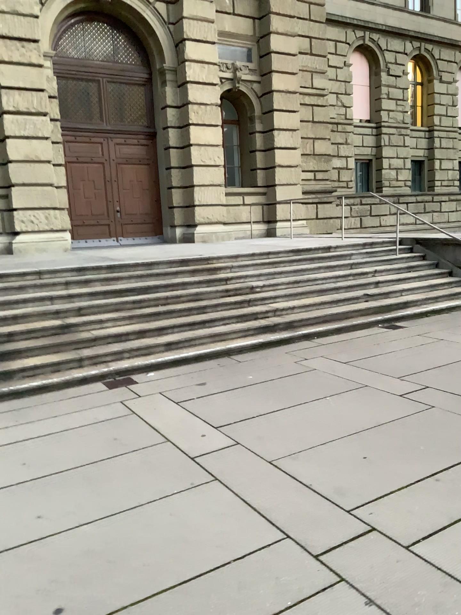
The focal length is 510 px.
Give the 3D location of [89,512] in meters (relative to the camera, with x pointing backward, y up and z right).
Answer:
(-2.94, -1.22, -0.81)

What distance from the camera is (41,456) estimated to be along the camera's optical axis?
3738 millimetres

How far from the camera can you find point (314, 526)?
2.68 meters

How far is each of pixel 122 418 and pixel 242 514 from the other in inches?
75.0

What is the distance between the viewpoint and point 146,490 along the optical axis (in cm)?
315

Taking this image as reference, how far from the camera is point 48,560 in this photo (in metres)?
2.54

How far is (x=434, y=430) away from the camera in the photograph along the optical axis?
3844 mm

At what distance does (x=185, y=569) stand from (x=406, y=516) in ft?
3.95

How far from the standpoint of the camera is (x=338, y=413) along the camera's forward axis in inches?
168

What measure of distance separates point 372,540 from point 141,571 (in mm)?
1135

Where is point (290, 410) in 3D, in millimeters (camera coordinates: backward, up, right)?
(-4398, -949, 527)

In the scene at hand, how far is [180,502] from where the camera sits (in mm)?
2992

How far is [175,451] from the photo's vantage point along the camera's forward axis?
145 inches

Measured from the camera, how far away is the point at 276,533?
2.63 metres

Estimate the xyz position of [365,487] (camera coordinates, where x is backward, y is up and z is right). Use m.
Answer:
(-3.05, -1.12, 0.81)
